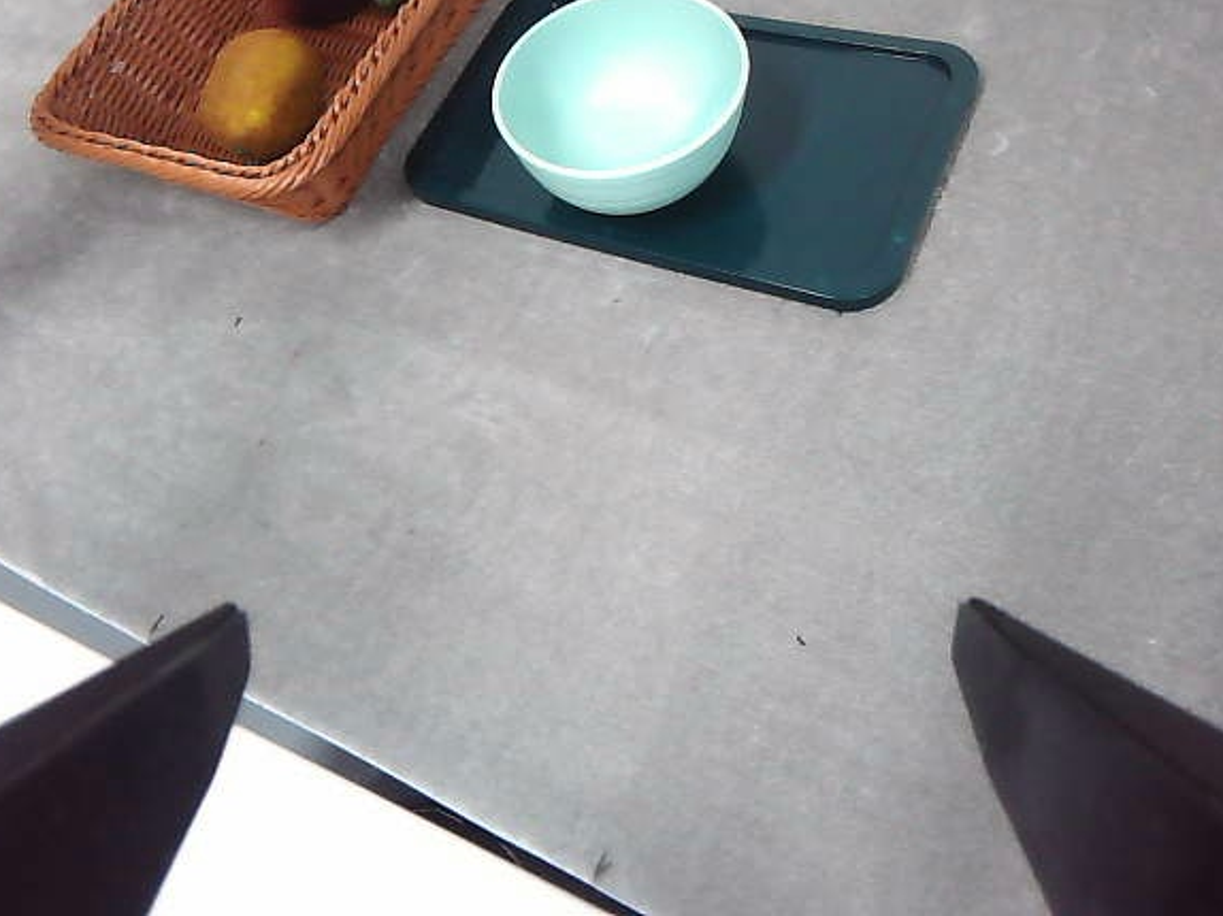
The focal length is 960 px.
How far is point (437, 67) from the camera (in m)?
0.556
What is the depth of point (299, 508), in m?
0.431
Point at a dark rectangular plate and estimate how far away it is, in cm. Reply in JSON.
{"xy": [812, 214], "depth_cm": 45.2}
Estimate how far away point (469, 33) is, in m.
0.567
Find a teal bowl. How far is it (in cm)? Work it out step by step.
Location: (618, 94)
Endpoints: (540, 182), (714, 7)
Span in pixels = sqrt((714 - 540)^2 + (182 - 7)^2) = 247 px
Physical span ≈ 11.8 cm
Depth = focal length * physical span / span in pixels = 960 * 11.8 / 247 = 45.9 cm
